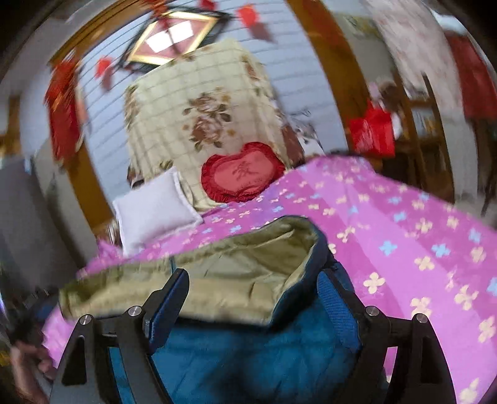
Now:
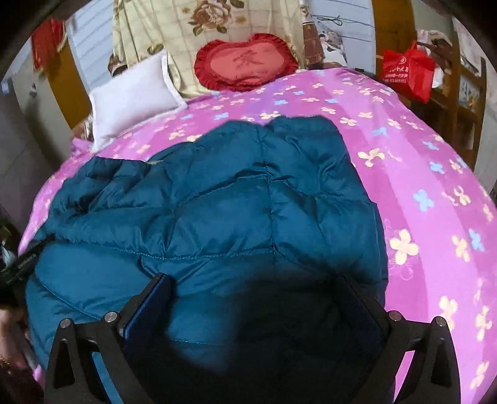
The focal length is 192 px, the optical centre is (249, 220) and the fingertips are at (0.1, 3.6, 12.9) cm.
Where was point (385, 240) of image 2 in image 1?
[360, 283]
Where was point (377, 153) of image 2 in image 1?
[350, 230]
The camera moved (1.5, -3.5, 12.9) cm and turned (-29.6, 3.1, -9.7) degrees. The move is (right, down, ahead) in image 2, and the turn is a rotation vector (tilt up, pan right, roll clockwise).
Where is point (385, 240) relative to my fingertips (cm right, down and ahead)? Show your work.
In image 1: (360, 283)
Lens distortion: too large to triangulate
Estimated depth: about 15.8 cm
Right of the camera: about 13.7 cm
Down from the camera: about 2.0 cm
Offset = (right, down, depth) - fingertips = (13.7, 2.0, 15.8) - (0.1, 3.6, 12.9) = (13.6, -1.6, 2.9) cm
Would the fingertips close on that exact spot? no
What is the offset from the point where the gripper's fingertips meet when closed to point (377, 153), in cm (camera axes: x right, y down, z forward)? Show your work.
In image 1: (350, 230)
Lens distortion: too large to triangulate
Estimated depth: about 24.0 cm
Right of the camera: about 20.0 cm
Down from the camera: about -10.5 cm
Offset = (right, down, depth) - fingertips = (20.0, -10.5, 24.0) - (0.1, 3.6, 12.9) = (19.9, -14.1, 11.1) cm
Would the fingertips close on that exact spot? no
